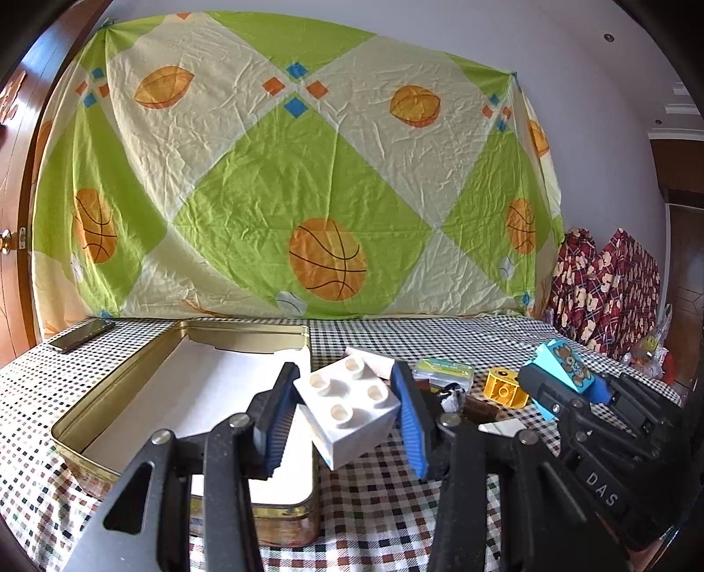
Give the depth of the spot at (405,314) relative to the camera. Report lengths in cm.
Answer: 58.7
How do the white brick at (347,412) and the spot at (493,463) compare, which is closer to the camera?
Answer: spot at (493,463)
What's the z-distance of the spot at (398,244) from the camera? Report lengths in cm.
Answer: 53.5
